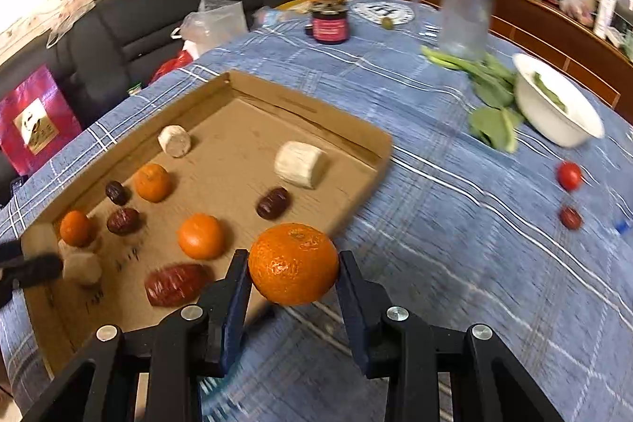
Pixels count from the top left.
How wide should I open the fingers to get around the round orange mandarin in cm? Return JSON. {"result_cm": 3.5}
Which is closer to the camera if you compare the blue checked table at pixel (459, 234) and the round orange mandarin? Return JSON. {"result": "round orange mandarin"}
